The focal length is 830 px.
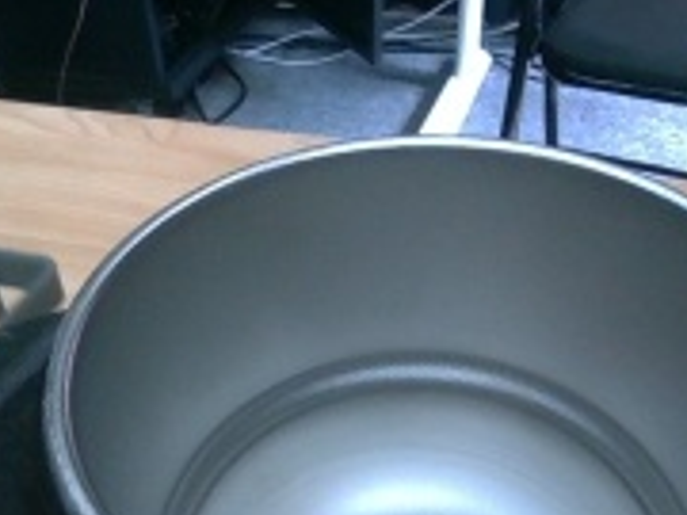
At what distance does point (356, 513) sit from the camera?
0.13 meters

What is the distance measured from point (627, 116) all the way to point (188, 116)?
93.4 centimetres

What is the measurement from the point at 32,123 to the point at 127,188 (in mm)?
99

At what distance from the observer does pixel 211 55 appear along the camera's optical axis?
6.260ft

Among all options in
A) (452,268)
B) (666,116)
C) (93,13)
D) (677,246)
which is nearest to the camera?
(677,246)

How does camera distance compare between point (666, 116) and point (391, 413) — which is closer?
point (391, 413)

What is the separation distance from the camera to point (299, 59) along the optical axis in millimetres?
2060

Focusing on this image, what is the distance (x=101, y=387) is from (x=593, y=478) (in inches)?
2.83

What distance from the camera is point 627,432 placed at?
11.2 centimetres

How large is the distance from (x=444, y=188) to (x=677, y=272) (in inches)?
1.25

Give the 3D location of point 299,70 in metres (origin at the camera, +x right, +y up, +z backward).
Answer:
(-0.106, 0.440, -2.010)

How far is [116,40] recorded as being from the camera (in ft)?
5.24

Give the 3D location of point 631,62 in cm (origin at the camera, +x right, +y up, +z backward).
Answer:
(31.6, 21.2, -93.7)

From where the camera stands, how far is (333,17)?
1842 mm

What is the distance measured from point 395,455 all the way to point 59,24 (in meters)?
1.58

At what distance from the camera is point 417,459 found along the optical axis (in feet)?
0.43

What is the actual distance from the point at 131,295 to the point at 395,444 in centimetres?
5.6

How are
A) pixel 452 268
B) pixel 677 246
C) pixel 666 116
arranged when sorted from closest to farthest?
pixel 677 246 → pixel 452 268 → pixel 666 116

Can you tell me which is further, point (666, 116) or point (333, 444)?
point (666, 116)

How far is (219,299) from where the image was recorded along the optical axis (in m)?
0.11

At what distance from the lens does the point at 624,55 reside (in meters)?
0.94

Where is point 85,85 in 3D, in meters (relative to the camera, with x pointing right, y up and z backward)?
(-0.505, 0.333, -1.642)

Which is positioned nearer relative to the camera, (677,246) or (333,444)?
(677,246)
